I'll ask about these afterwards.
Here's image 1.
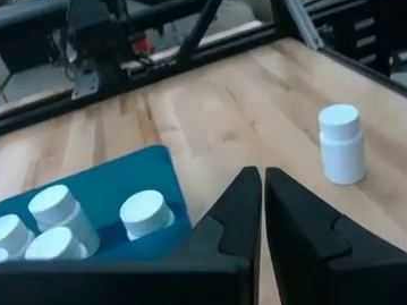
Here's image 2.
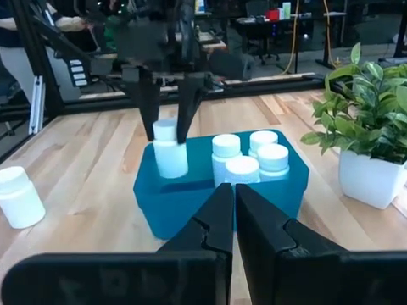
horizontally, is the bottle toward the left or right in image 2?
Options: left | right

left

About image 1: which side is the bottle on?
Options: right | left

right

